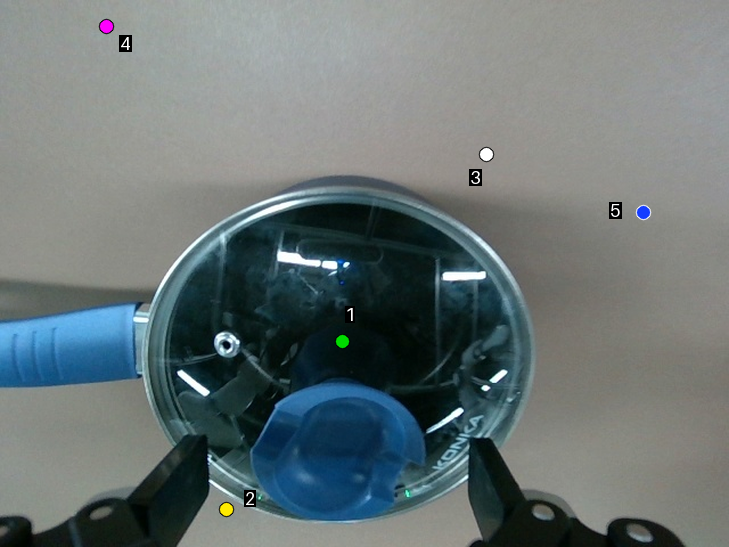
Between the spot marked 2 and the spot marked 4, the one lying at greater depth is the spot marked 2.
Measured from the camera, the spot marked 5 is 0.271 m away.
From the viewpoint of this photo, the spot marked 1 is 0.188 m away.
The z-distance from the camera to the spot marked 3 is 0.255 m.
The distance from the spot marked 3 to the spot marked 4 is 0.212 m.
